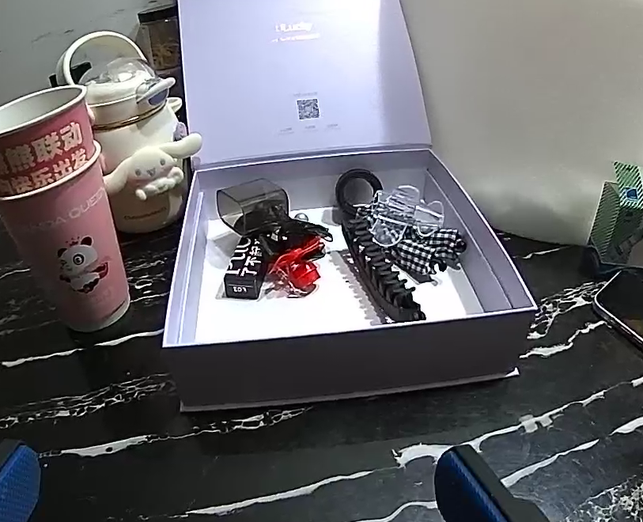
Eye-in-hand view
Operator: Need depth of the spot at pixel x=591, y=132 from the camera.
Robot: roughly 14.2 inches
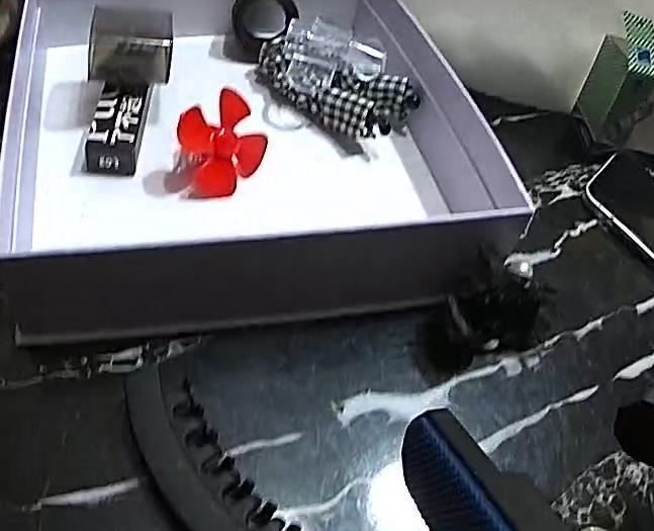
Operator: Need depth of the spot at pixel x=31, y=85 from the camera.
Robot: roughly 11.6 inches
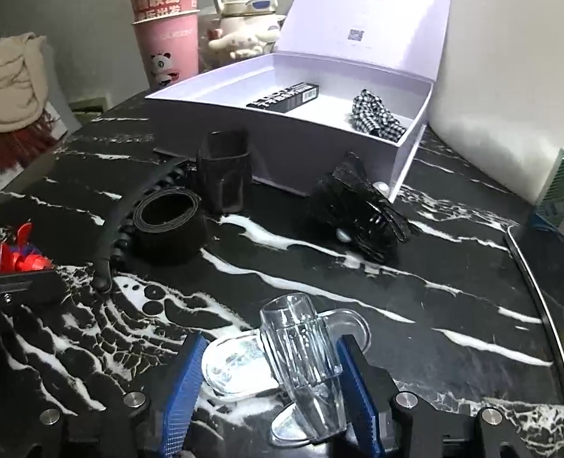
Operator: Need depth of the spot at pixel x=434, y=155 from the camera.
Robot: roughly 10.9 inches
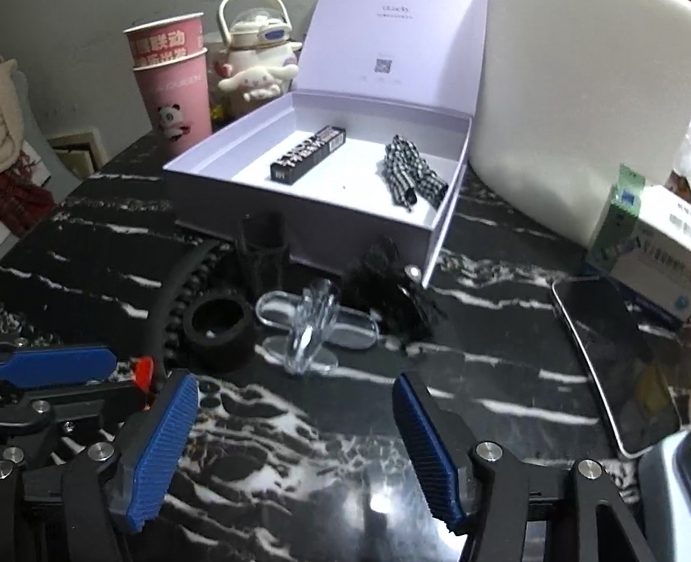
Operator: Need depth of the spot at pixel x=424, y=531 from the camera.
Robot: roughly 5.7 inches
